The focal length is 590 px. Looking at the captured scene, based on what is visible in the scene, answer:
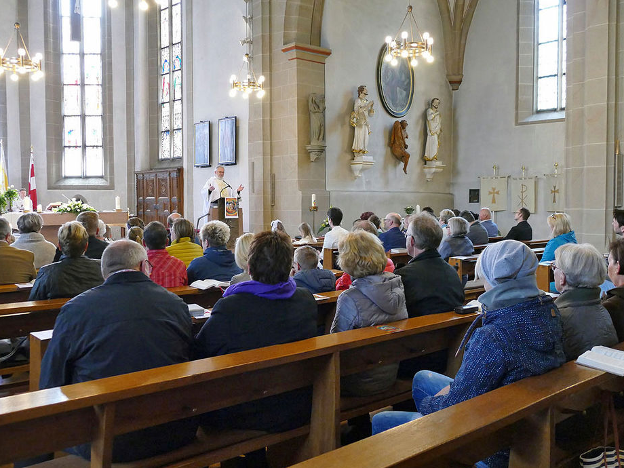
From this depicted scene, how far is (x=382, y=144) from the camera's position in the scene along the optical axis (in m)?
13.3

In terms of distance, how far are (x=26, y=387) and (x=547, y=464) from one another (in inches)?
131

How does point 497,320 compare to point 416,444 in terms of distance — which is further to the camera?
point 497,320

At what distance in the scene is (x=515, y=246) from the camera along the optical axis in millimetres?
2279

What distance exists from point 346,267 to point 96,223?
3.18 m

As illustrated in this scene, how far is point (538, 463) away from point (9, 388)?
10.9 ft

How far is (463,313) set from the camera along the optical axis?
3.37 m

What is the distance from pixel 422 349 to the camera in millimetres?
3211

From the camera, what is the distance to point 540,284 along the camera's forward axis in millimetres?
5890

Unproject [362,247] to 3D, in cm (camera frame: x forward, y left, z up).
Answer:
(319, -27, -8)

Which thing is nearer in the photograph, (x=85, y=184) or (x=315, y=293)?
(x=315, y=293)

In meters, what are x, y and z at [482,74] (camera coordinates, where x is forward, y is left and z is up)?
(14.85, -4.29, 4.02)

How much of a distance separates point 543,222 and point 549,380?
12.5m

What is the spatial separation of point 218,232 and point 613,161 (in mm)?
6066

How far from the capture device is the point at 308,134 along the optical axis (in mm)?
11861

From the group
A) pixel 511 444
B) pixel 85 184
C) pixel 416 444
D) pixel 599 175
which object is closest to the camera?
pixel 416 444

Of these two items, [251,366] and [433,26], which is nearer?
[251,366]

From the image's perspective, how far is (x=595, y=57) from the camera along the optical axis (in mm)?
8298

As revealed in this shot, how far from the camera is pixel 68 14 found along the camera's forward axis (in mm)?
15957

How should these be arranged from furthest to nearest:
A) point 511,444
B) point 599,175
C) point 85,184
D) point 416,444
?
point 85,184 → point 599,175 → point 511,444 → point 416,444

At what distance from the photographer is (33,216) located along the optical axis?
18.8 ft

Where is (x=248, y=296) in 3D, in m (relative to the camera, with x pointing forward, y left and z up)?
(2.68, 0.29, -0.28)

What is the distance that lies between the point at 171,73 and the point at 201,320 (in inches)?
516
